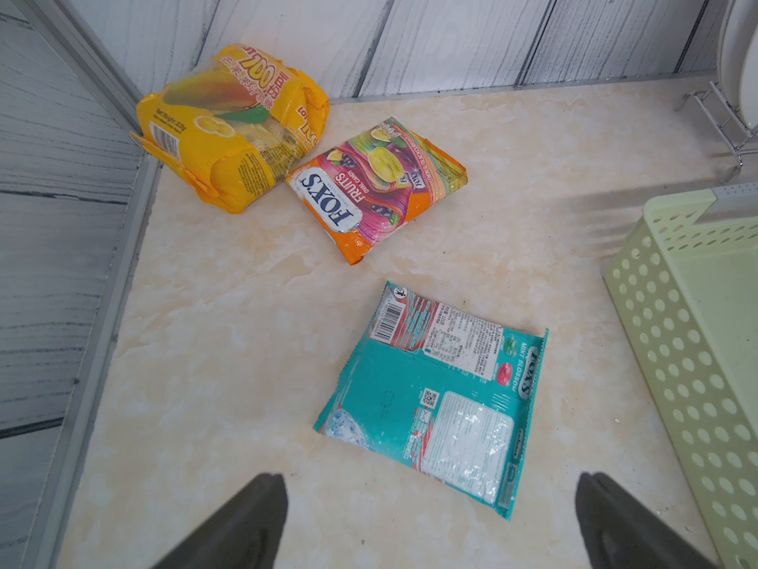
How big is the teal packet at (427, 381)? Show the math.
Actual span ≈ 15.1 cm
Endpoints: (355, 348), (528, 429)
Span in pixels = √((528 − 355)² + (429 − 348)²) = 191 px
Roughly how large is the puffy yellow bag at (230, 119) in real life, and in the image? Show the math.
Actual span ≈ 15.6 cm
Endpoints: (179, 175), (283, 63)
Span in pixels = √((283 − 179)² + (175 − 63)²) = 153 px
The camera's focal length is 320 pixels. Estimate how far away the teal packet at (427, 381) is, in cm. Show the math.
Distance = focal length × actual span ÷ span in pixels = 320 × 15.1 ÷ 191 = 25.3 cm
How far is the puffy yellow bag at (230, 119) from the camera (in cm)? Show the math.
Distance = focal length × actual span ÷ span in pixels = 320 × 15.6 ÷ 153 = 32.6 cm
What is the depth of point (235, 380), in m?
0.272
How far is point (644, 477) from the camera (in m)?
0.246
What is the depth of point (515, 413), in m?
0.251
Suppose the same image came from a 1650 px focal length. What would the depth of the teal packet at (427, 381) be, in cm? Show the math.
Distance = focal length × actual span ÷ span in pixels = 1650 × 15.1 ÷ 191 = 130.4 cm
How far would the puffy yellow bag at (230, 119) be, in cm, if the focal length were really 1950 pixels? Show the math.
Distance = focal length × actual span ÷ span in pixels = 1950 × 15.6 ÷ 153 = 198.8 cm
